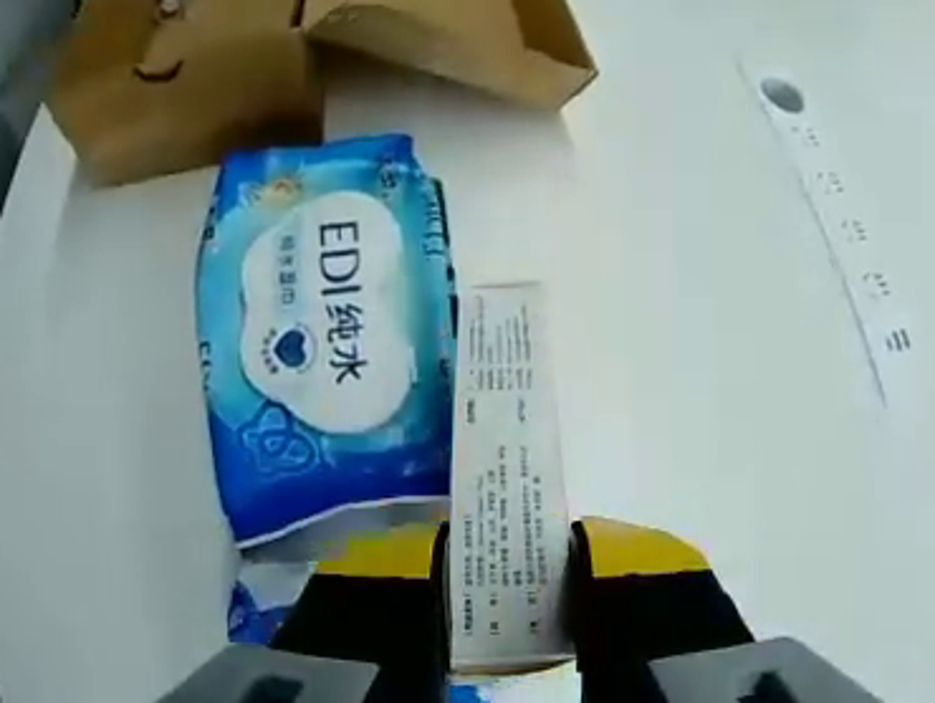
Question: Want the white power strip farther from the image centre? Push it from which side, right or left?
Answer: left

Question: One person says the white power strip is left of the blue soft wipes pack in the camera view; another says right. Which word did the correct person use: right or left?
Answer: right

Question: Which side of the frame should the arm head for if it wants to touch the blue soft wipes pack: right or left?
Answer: left

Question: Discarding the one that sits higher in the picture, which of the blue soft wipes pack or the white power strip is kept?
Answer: the blue soft wipes pack

